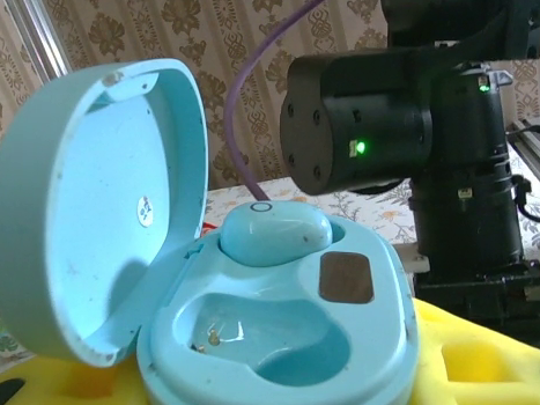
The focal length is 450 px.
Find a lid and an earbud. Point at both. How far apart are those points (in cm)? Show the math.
Lid: pixel (96, 188), depth ~ 6.5 cm
Earbud: pixel (264, 234), depth ~ 8.3 cm
Offset in the image plane ~ 2.6 cm
Depth offset = 8.3 - 6.5 = 1.8 cm
Distance = sqrt(offset in the image plane**2 + depth offset**2) = sqrt(2.6**2 + 1.8**2) = 3.2 cm
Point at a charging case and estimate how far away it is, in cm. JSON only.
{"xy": [300, 345], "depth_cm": 6.4}
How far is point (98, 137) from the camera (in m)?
0.065
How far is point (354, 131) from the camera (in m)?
0.205
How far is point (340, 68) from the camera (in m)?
0.206
